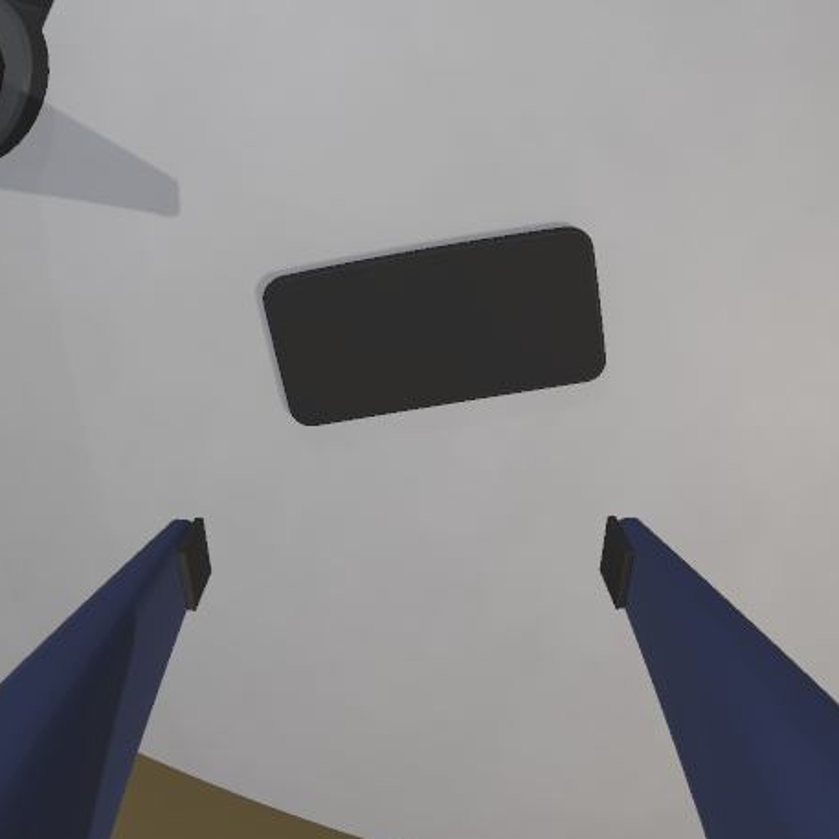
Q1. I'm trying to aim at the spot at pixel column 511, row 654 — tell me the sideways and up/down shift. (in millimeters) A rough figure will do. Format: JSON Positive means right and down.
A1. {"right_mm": 61, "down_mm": 198}

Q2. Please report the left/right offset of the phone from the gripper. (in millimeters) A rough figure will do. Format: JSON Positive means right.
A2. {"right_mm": 15}

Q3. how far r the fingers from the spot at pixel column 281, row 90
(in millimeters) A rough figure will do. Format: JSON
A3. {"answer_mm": 237}

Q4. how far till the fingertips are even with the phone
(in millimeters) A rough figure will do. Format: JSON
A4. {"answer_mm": 193}

